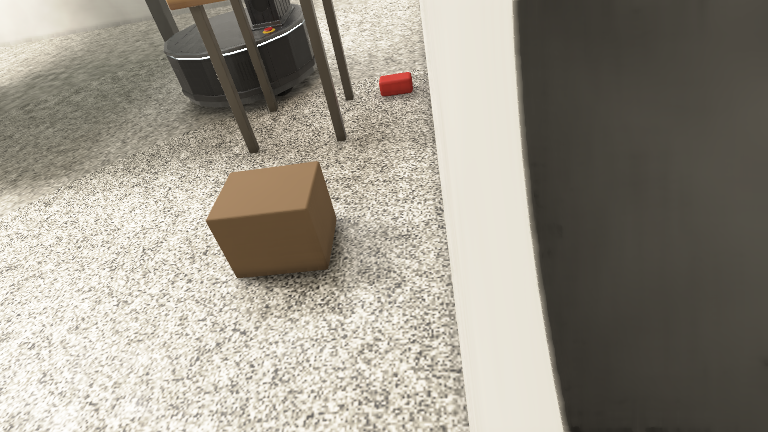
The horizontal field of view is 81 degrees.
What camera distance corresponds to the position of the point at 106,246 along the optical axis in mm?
1230

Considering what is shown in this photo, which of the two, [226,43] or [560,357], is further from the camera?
[226,43]

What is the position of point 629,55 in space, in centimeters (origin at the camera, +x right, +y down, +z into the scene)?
(10.2, -6.7, 18.7)

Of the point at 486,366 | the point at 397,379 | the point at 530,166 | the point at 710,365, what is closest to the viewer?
the point at 486,366

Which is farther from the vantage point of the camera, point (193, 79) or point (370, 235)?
point (193, 79)

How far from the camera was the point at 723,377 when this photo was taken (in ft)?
0.478

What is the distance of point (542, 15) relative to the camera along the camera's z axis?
313 millimetres

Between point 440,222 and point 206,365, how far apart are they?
0.586m

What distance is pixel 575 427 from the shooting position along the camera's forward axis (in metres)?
0.352

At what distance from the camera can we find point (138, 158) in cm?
161.7

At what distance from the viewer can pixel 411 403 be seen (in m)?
0.740

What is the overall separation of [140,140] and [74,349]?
1006mm

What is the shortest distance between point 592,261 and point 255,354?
0.748 metres

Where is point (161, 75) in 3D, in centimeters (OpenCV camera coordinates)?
(-114.5, -72.3, 231.8)

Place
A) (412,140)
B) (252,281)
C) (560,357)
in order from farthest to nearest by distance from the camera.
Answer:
1. (412,140)
2. (252,281)
3. (560,357)

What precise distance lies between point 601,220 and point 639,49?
0.312ft

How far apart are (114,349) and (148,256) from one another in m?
0.288

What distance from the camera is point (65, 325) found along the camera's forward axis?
1.019m

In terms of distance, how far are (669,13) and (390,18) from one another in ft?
8.060

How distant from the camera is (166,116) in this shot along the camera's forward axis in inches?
73.92

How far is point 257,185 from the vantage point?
99.7cm

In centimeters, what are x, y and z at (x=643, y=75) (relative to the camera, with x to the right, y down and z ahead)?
(10.2, -5.5, 17.7)

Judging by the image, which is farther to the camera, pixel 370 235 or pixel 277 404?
pixel 370 235
